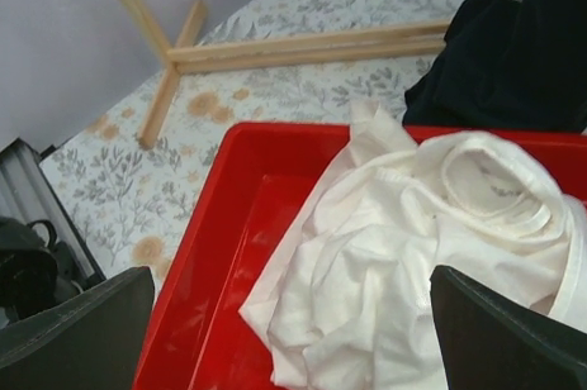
Relative to the navy sleeveless jersey at column 561, row 19, tell me if the red tray at column 193, row 272 is right or left in the image.
(A) left
(B) right
(A) left

Should the navy sleeveless jersey at column 561, row 19 go down or up in the frame in order to reach the red tray at column 193, row 272?
(A) up
(B) down
(B) down

If the gripper moves 9.9cm straight forward, do its fingertips undershoot the position level with the red tray at column 193, row 272?
(A) Yes
(B) No
(A) Yes

